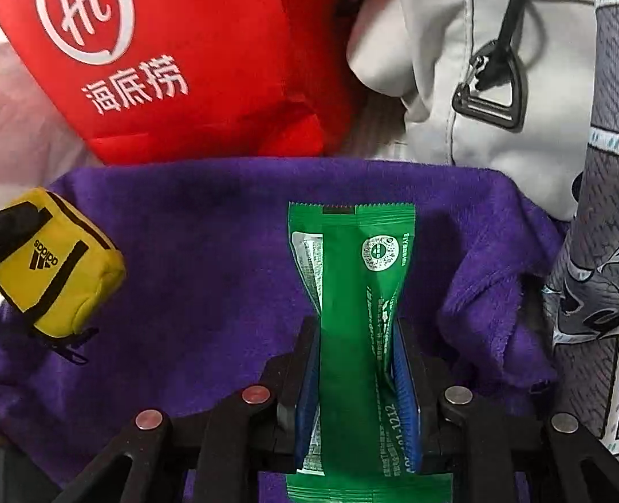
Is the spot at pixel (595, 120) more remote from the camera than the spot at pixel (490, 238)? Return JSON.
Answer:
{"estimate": false}
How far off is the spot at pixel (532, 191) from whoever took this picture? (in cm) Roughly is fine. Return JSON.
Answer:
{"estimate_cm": 14}
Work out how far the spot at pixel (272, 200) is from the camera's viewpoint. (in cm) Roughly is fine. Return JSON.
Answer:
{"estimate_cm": 19}
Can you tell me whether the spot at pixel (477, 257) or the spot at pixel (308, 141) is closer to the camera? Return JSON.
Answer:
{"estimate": "spot at pixel (477, 257)"}
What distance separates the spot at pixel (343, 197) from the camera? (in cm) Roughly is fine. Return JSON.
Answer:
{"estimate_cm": 18}
